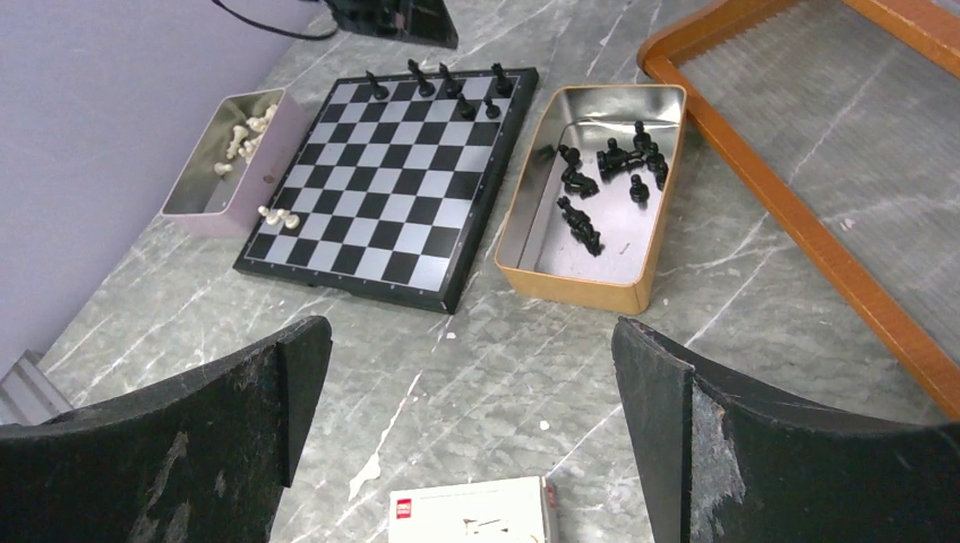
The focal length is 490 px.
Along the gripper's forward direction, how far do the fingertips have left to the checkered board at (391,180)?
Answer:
323 mm.
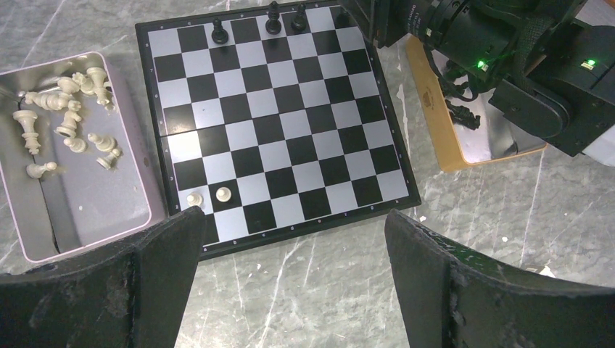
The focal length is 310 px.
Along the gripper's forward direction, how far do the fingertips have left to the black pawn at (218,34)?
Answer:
277 mm.
